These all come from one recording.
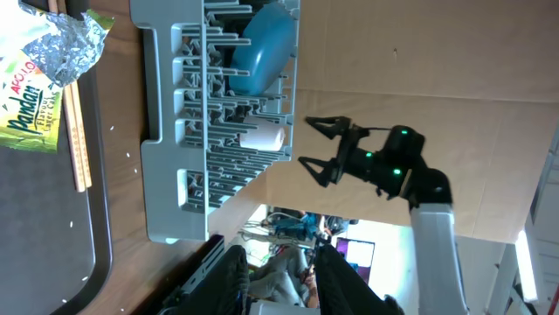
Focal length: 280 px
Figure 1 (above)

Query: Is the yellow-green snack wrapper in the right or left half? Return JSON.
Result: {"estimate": "left"}
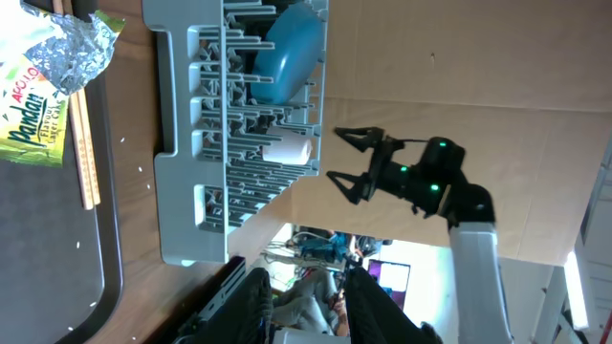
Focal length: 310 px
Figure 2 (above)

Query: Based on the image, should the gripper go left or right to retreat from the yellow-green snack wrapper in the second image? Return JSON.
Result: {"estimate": "right"}
